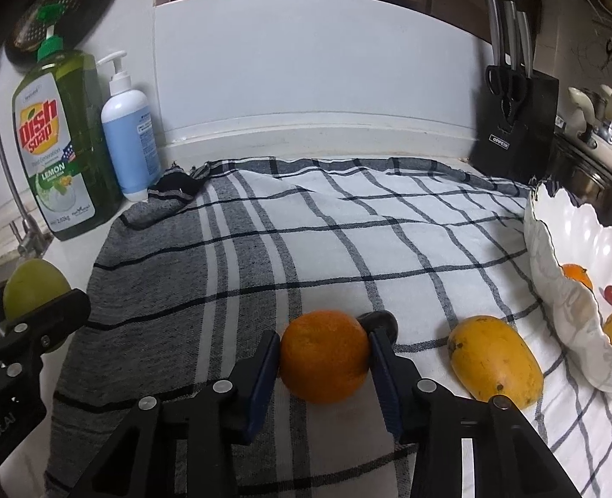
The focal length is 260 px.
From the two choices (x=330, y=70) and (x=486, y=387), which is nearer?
(x=486, y=387)

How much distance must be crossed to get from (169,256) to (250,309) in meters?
0.091

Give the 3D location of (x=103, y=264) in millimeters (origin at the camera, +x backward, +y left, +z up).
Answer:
(-185, 184, -10)

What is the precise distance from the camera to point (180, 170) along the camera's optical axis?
0.832ft

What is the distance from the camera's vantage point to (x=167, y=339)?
14.5 centimetres

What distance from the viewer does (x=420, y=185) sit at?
300mm

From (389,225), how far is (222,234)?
0.151m

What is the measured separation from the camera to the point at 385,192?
0.924ft

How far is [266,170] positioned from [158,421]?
0.964 ft

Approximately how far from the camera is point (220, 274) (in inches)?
7.44

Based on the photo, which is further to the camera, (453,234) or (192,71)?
(192,71)

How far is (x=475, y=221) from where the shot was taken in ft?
0.834

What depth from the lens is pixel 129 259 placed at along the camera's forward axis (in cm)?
19.3

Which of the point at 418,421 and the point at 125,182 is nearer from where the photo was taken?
the point at 418,421

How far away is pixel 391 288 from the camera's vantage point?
18.0 cm

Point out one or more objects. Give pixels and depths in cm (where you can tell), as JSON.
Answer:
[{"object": "white scalloped bowl", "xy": [575, 247]}, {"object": "big dish soap bottle", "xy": [60, 145]}, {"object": "black knife block", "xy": [520, 120], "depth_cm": 27.3}, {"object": "white pump bottle", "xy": [128, 141], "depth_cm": 22.6}, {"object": "yellow mango", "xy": [495, 361], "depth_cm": 10.0}, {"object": "orange", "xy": [325, 356], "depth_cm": 9.9}]

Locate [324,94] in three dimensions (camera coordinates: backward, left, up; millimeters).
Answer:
(-321, -22, 215)

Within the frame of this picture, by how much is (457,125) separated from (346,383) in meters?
0.480
